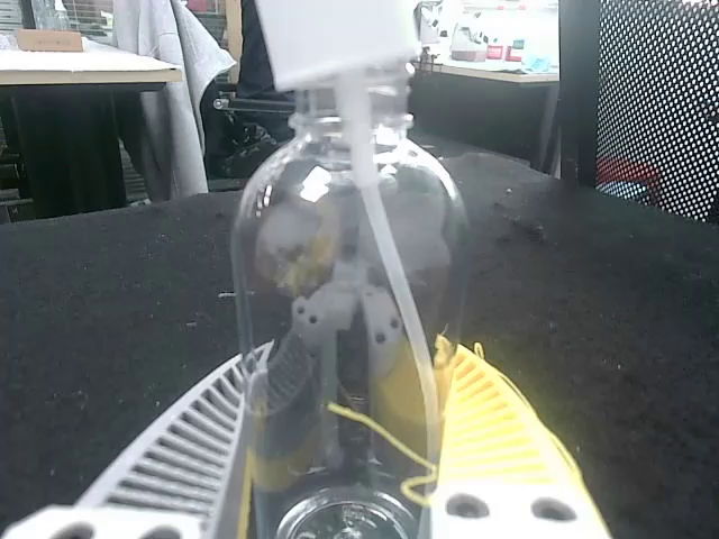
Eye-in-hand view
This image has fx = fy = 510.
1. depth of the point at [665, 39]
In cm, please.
About 39.5 centimetres from the camera.
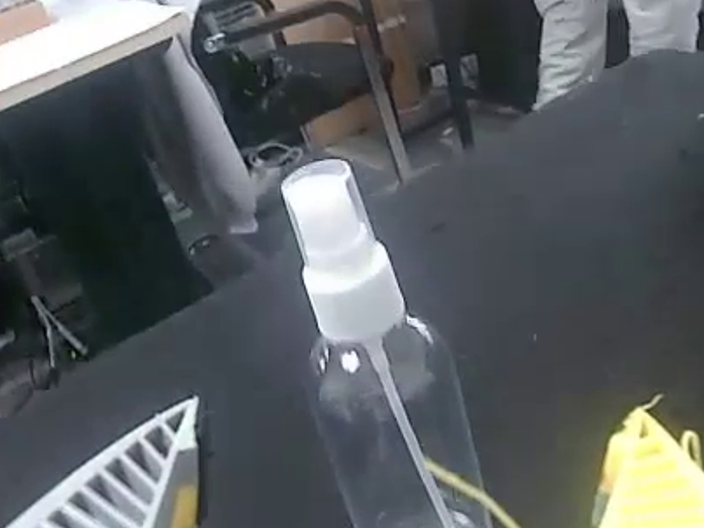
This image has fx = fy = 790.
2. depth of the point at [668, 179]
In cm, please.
About 44.7 centimetres from the camera.
